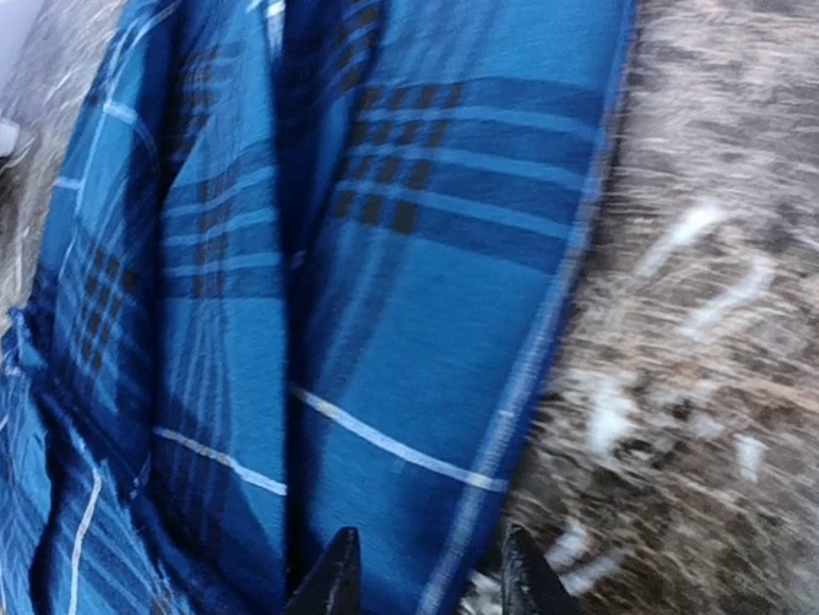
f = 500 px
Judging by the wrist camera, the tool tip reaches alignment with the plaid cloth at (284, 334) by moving up.
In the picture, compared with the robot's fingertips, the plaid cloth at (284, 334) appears higher.
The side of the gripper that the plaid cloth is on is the left.
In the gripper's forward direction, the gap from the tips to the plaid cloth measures 0.033 m.
